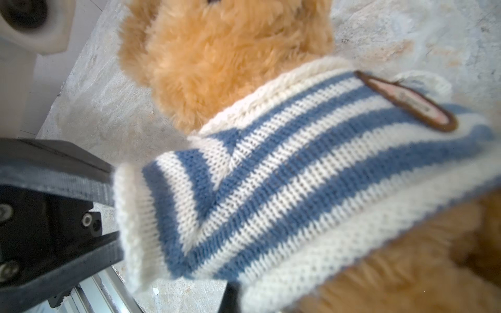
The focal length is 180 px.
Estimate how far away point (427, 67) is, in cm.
13.7
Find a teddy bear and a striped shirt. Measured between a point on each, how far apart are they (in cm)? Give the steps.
Teddy bear: at (327, 199), depth ≈ 4.9 cm
Striped shirt: at (314, 171), depth ≈ 5.1 cm
Offset in the image plane ≈ 0.8 cm
Depth offset = 5.1 − 4.9 = 0.2 cm
Straight-line distance = √(offset in the image plane² + depth offset²) = √(0.8² + 0.2²) = 0.8 cm
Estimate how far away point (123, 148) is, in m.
0.262
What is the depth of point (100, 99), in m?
0.318
